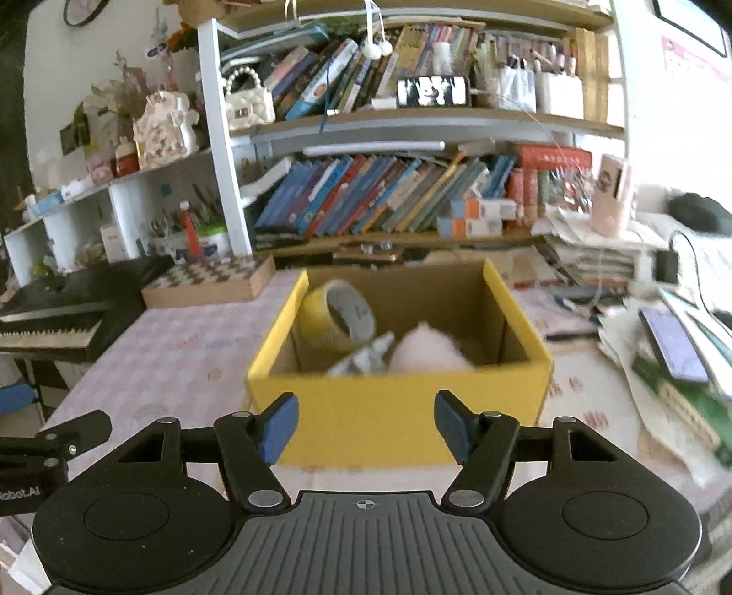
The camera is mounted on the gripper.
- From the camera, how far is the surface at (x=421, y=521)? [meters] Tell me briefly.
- Estimated at 0.049 m.
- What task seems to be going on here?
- The gripper seems to be putting items into an open container or taking them out.
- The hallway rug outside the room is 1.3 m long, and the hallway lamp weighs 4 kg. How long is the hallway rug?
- 1.3 m
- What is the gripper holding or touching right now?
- Nothing that can be seen.
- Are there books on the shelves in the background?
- Yes, many books.
